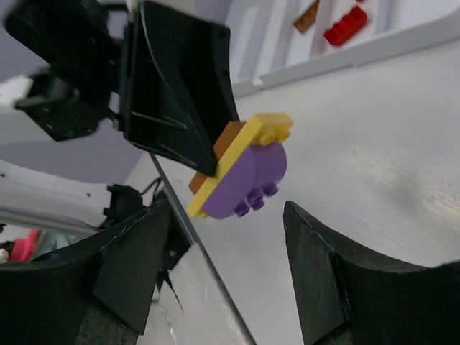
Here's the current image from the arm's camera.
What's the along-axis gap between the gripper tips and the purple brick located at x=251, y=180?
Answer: 16 mm
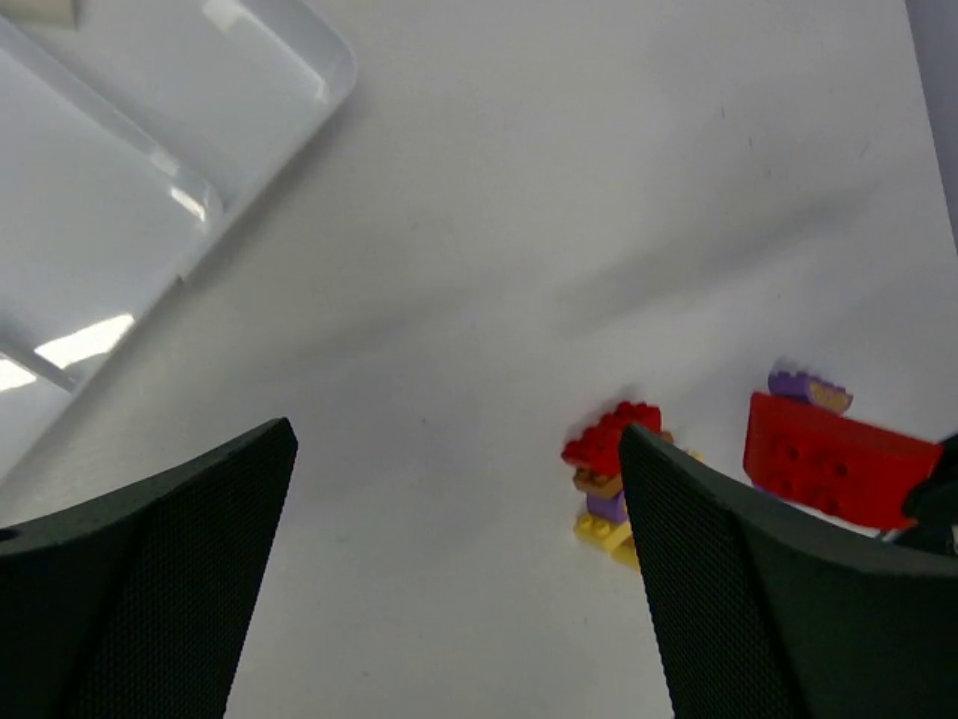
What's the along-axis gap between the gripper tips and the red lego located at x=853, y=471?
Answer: 18 mm
